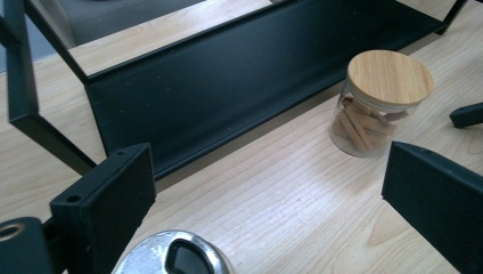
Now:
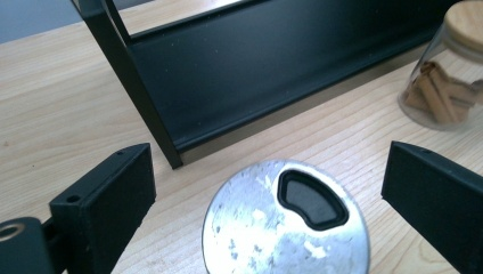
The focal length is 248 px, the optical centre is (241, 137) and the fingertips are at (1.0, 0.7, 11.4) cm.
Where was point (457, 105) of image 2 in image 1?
[373, 135]
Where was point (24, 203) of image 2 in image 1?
out of view
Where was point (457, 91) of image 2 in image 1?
[371, 124]
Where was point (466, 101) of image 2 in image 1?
[378, 132]
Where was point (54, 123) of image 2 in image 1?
[15, 169]
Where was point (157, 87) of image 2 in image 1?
[113, 128]
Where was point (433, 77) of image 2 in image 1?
[348, 113]
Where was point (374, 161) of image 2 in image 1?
[302, 190]
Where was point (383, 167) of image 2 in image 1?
[310, 195]
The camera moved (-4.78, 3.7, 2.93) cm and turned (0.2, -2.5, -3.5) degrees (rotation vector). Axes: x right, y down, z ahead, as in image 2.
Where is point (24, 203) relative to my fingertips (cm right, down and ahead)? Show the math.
In image 1: out of view, so can't triangulate
Estimated depth ~ 20.9 cm
Right of the camera ~ -18.5 cm
Down from the camera ~ 5.6 cm
From the fingertips = (right, down, depth) - fingertips = (-18.5, 5.6, 20.9) - (1.0, 0.7, 11.4) = (-19.5, 4.9, 9.5) cm
Between the fingers? no
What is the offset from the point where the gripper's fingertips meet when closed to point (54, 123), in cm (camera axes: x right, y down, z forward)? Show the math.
In image 1: (15, 169)
Lens distortion: small
With the camera's turn undone = (15, 169) rotated by (-0.2, 2.5, 3.5) degrees = (33, 156)
Shift in y = 156 - 123 = 33 px
Pixels from centre = 156 - 137 = 19 px
Depth = (focal length * move down - pixels from centre * move ahead) / shift = (248 * 3.7 - 19 * 2.93) / 33 = (917.6 - 55.67) / 33 = 861.93 / 33 = 26.1 cm
Right of the camera ~ -20.0 cm
Down from the camera ~ -1.4 cm
From the fingertips = (right, down, depth) - fingertips = (-20.0, -1.4, 26.1) - (1.0, 0.7, 11.4) = (-21.0, -2.1, 14.7) cm
Between the fingers? no
